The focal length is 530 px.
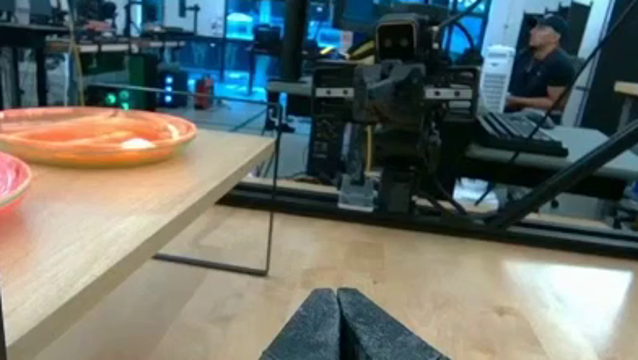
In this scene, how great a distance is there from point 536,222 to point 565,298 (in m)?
0.229

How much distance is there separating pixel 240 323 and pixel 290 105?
756 mm

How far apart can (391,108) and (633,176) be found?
0.613 metres

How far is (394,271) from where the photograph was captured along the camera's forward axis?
23.97 inches

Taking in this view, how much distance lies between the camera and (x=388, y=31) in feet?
1.994

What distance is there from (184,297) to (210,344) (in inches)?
3.32

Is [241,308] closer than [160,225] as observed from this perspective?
No

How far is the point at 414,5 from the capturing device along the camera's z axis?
4.107 ft

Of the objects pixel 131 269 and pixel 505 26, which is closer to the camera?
pixel 131 269

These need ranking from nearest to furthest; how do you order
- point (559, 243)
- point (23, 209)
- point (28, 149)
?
point (23, 209), point (28, 149), point (559, 243)

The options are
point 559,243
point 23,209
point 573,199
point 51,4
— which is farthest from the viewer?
point 51,4

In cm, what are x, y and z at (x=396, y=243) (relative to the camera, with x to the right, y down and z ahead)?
(10.2, 8.5, 70.1)

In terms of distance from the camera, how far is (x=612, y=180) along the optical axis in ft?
3.300

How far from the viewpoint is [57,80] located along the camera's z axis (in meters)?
4.205

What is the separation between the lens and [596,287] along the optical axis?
2.070ft

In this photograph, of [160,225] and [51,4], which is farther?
[51,4]

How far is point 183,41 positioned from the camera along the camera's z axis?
17.167 feet

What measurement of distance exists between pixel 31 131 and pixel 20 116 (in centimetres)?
3.0

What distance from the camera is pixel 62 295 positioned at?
6.90 inches

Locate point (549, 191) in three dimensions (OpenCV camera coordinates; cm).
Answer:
(31.2, 1.7, 73.5)

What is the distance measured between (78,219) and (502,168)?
3.039ft

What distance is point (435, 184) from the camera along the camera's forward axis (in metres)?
0.775

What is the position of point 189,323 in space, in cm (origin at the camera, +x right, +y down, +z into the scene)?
(-11.3, 12.4, 44.3)
